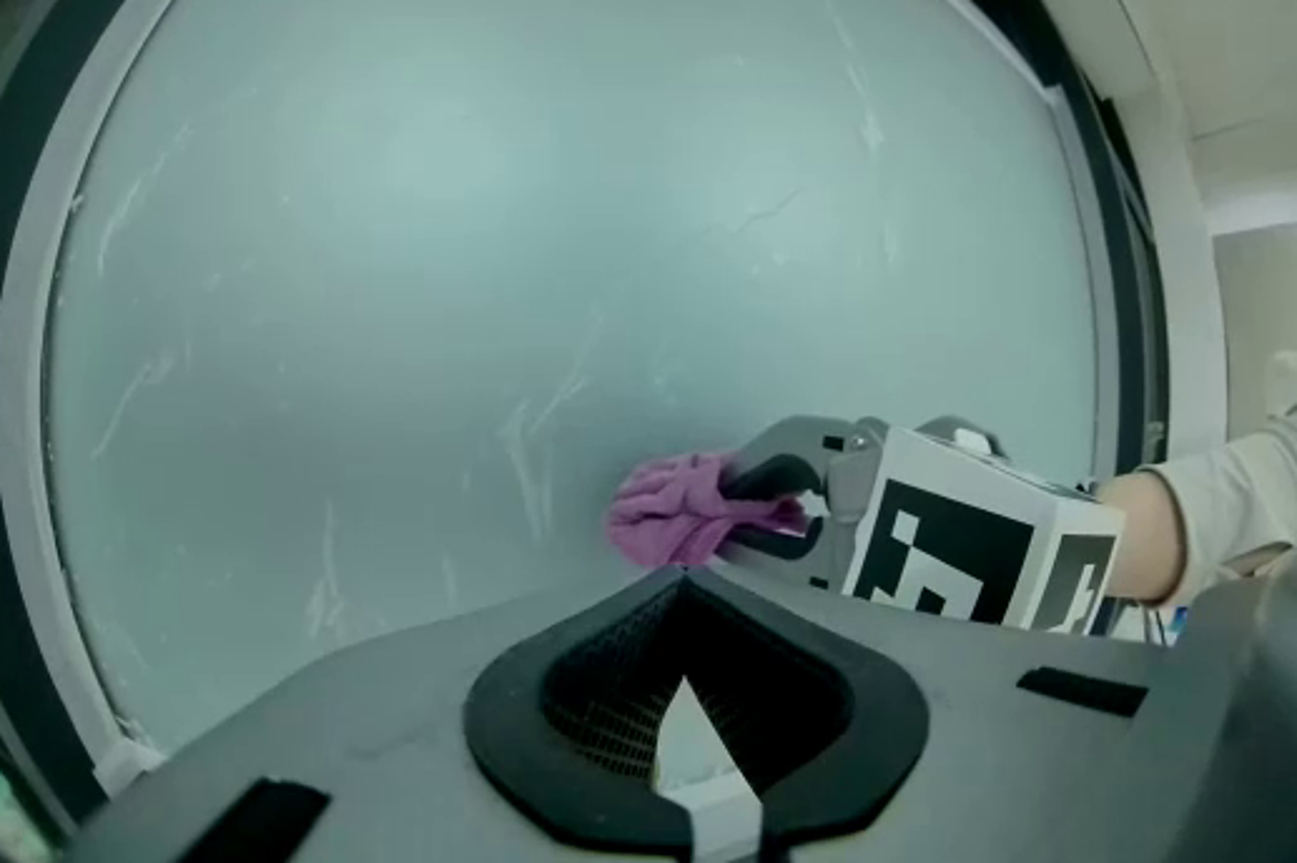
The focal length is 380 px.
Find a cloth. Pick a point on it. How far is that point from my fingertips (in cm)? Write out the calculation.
Where the fingertips would meet: at (695, 553), depth ≈ 11.0 cm
Cloth: at (673, 515), depth ≈ 21.2 cm
Ahead = object depth - fingertip depth = 21.2 - 11.0 = 10.2 cm
Right of the fingertips ≈ -0.6 cm
Down from the fingertips ≈ 2.6 cm
Distance = √(ahead² + right² + down²) = √(10.2² + (-0.6)² + 2.6²) = 10.5 cm
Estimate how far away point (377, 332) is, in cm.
19.7
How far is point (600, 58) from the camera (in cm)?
24.1
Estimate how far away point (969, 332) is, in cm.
37.8
